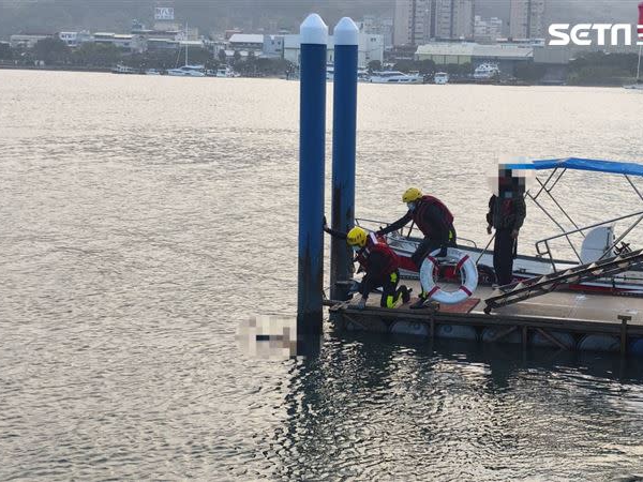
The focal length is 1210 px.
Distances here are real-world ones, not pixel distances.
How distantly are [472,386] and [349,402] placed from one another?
2.00 m

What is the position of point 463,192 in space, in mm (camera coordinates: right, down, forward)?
(5613, -1928, 47521)

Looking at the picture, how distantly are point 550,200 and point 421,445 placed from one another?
3104cm

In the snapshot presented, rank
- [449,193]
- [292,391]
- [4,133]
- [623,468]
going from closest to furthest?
[623,468], [292,391], [449,193], [4,133]

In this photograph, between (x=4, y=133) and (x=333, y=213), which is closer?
(x=333, y=213)

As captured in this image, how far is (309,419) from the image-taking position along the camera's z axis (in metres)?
16.4

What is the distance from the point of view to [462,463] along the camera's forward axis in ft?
48.3

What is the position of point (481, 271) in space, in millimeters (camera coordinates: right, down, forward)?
(2916, 556, 21865)

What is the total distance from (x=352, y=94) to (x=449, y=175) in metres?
34.6

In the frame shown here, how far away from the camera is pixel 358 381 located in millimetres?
18257

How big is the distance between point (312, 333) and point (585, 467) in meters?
6.79

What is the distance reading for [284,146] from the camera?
74.4 m

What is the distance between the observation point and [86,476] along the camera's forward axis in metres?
14.2

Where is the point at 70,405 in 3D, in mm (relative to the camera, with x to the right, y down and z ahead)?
(-3514, 2302, 17007)

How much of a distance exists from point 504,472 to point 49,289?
13551 mm

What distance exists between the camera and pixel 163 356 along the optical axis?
19899mm

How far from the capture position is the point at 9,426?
1593 centimetres

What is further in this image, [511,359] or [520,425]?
[511,359]

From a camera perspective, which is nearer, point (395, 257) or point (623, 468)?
point (623, 468)

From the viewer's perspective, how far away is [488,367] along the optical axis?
1876cm

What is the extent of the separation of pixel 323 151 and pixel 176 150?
163 feet

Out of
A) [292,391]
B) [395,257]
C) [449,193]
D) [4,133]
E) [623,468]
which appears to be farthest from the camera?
[4,133]

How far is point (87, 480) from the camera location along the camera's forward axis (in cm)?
1411
